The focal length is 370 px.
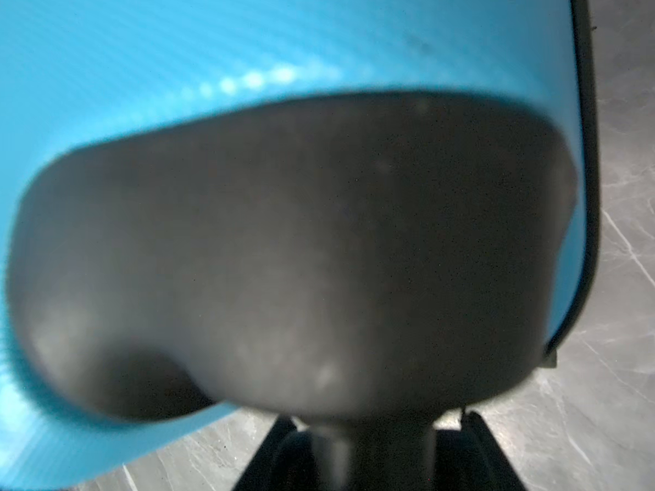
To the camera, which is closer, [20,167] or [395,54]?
[395,54]

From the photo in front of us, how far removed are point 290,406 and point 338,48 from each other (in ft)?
0.15

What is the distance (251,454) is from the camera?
14.18 inches

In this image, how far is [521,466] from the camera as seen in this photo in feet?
0.83

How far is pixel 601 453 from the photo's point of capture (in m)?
0.23

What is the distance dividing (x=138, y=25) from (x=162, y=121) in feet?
0.04

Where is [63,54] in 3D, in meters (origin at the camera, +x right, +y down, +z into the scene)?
(-0.039, -0.027, 0.059)

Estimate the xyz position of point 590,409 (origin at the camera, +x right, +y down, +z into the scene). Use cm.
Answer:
(17.5, 10.2, 23.3)

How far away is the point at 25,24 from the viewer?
6.4cm

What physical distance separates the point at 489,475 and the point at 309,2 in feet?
0.26

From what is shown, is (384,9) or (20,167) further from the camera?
(20,167)

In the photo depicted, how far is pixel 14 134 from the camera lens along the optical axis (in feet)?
0.21

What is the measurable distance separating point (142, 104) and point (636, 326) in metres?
0.28

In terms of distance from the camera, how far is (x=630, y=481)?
22.6 cm

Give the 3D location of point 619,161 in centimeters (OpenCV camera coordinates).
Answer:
(18.7, -5.0, 21.5)

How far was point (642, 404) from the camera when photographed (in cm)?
21.9

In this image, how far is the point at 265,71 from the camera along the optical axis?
45 millimetres

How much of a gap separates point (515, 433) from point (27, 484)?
0.27 metres

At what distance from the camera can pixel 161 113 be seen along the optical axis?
5.0 centimetres

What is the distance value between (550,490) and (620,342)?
108 millimetres
